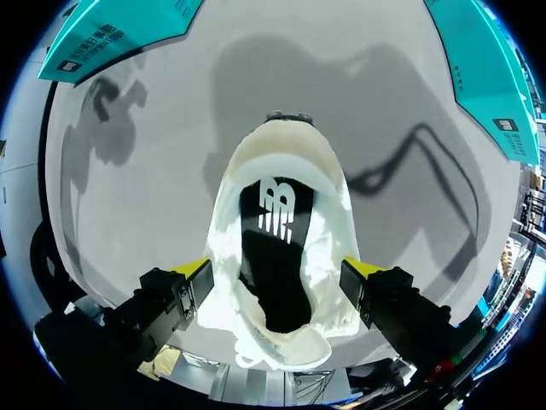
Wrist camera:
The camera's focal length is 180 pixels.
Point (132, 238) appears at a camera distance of 208 millimetres.
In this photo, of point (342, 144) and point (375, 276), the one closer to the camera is point (375, 276).
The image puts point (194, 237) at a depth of 201 millimetres.
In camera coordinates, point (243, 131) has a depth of 175 millimetres.
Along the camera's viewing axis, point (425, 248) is 198 millimetres out.
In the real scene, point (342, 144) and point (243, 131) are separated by 103 millimetres, point to point.
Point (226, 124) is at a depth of 173 millimetres.
